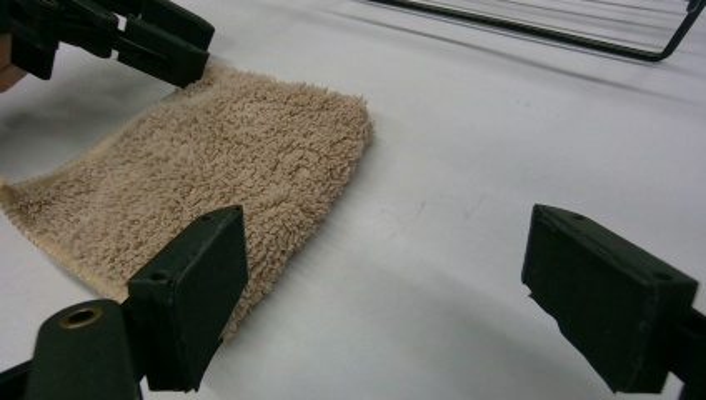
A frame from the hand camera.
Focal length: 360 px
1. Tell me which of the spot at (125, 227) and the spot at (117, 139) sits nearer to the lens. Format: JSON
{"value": "spot at (125, 227)"}
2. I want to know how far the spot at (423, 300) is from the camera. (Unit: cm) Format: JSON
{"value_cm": 13.2}
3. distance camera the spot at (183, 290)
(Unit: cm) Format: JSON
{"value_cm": 6.4}
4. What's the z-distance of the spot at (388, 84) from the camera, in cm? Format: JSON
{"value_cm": 20.7}
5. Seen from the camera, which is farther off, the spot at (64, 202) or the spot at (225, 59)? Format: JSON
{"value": "spot at (225, 59)"}
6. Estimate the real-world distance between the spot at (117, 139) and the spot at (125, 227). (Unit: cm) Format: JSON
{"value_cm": 6.2}
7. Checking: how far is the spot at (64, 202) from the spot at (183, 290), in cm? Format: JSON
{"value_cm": 14.3}
